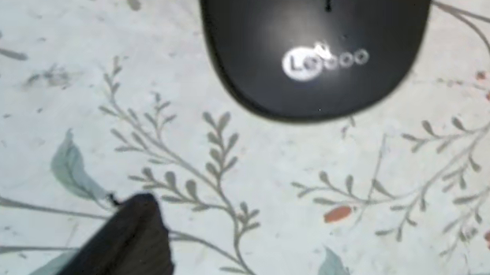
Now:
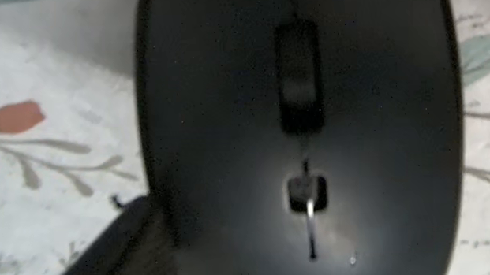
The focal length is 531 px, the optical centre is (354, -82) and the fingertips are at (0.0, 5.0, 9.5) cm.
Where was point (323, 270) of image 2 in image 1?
[334, 23]
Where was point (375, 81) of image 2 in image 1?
out of view
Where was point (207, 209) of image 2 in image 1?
out of view
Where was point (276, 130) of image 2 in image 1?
out of view
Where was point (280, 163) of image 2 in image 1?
out of view
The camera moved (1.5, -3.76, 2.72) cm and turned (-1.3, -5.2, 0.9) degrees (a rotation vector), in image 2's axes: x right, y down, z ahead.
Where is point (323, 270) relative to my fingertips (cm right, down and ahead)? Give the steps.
Match in image 1: (334, 23)
Lens distortion: small
Corrected for the turn = (334, 23) rotated by (1.3, 5.2, -0.9) degrees = (384, 11)
Disparity in y = 11 - 270 = -259 px
Pixels from centre = 11 - (-82) = 93 px
Depth = (focal length * move down - pixels from centre * move ahead) / disparity = (531 * (-3.76) - 93 * 2.72) / (-259) = (-1996.56 - 252.96) / (-259) = -2249.52 / (-259) = 8.7 cm
Right of the camera ~ -0.5 cm
Down from the camera ~ 5.4 cm
From the fingertips = (right, down, depth) - fingertips = (-0.5, 5.4, 8.7) - (0.0, 5.0, 9.5) = (-0.5, 0.4, -0.8) cm
Would closing now pinch that exact spot? yes
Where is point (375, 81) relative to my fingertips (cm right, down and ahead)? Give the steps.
Match in image 1: out of view, so can't triangulate
Depth by eye ~ 8.3 cm
Right of the camera ~ 0.3 cm
Down from the camera ~ 2.4 cm
From the fingertips = (right, down, depth) - fingertips = (0.3, 2.4, 8.3) - (0.0, 5.0, 9.5) = (0.3, -2.6, -1.2) cm
Would closing now pinch that exact spot? no
